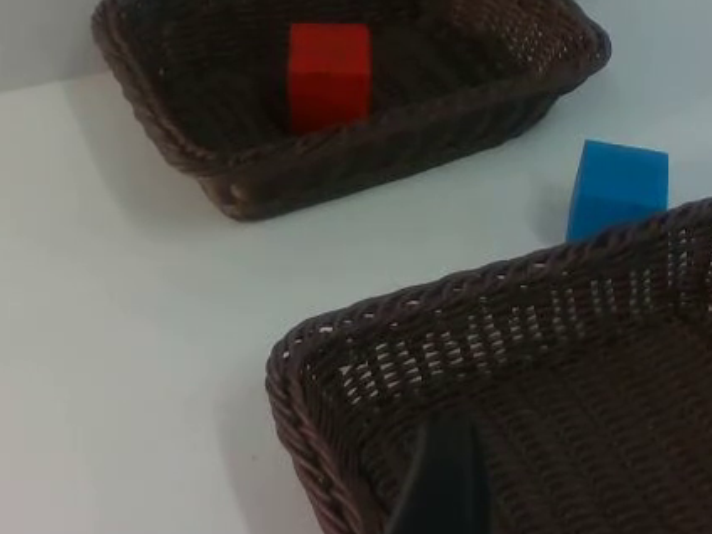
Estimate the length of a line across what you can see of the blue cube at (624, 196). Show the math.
Actual span ≈ 5.1 cm
Endpoints: (574, 190), (667, 202)
Span in the image = √((667 − 574)² + (202 − 190)²) = 94 px
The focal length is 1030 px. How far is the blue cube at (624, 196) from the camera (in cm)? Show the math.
Distance from the camera = focal length × actual span / span in the image = 1030 × 5.1 / 94 = 55.9 cm
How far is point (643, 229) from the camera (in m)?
0.531
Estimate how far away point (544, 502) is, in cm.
47.1
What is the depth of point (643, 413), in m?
0.510
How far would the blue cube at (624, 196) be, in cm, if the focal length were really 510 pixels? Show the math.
Distance from the camera = focal length × actual span / span in the image = 510 × 5.1 / 94 = 27.7 cm
